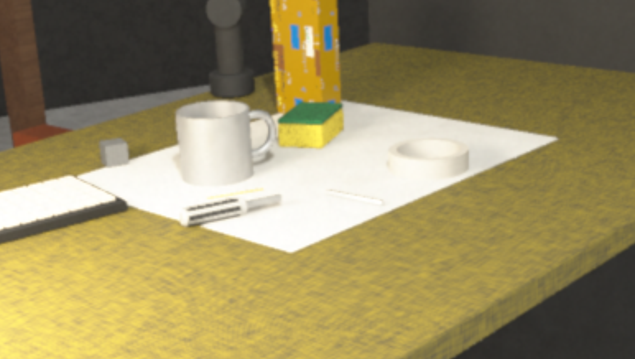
Q1. Estimate, in the real 3D scene, the distance from the screwdriver at 222,209 to the sponge at 310,124.
A1. Estimated: 0.9 feet.

Q2. Where along the depth axis is the box at 305,48, counting from the camera?
A2. Looks like 5.5 feet.

Q3. Which is closer: the sponge at 310,124, the screwdriver at 222,209?
A3. The closer one is the screwdriver.

Q4. Tell me the distance from the viewpoint to the mug at 219,142.
A4. I'd estimate 4.7 feet.

Q5. How far from the camera would you say the spot at 35,221 is?
A5. Somewhere near 4.3 feet.

Q6. Which is farther from the spot the photo was taken from, the spot at 13,193 or the spot at 296,37?
A6. The more distant is the spot at 296,37.

Q7. Checking: how far is the spot at 410,321 from my camera right now?
A7. It's 3.4 feet away.

Q8. How far off is the spot at 71,198 from whoever took this picture?
A8. 4.5 feet or so.

